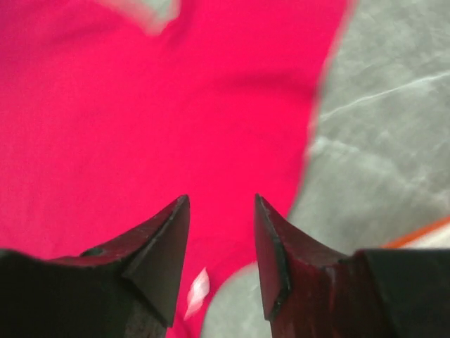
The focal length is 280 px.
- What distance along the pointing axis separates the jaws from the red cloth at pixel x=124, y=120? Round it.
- 18 cm.
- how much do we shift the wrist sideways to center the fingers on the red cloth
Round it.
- Left: 13 cm.
